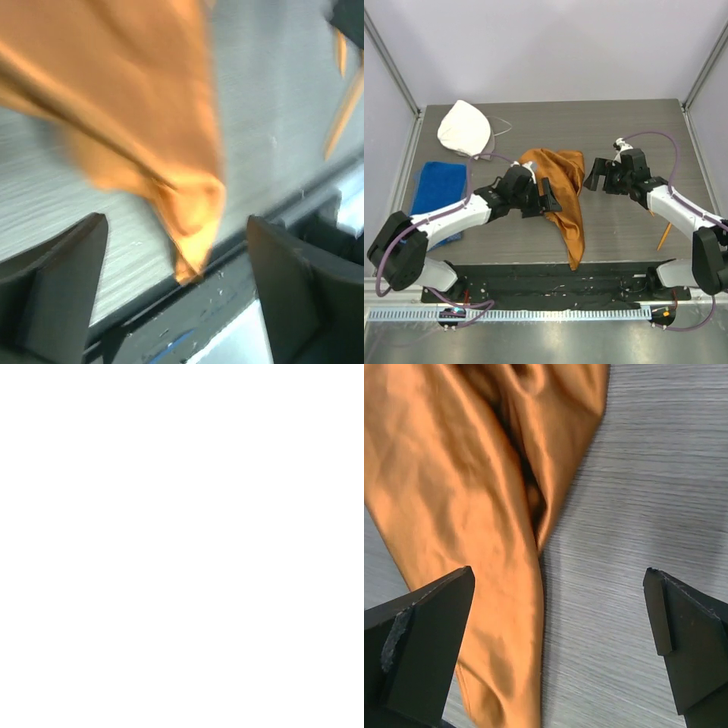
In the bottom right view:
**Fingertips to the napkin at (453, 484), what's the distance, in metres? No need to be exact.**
0.15

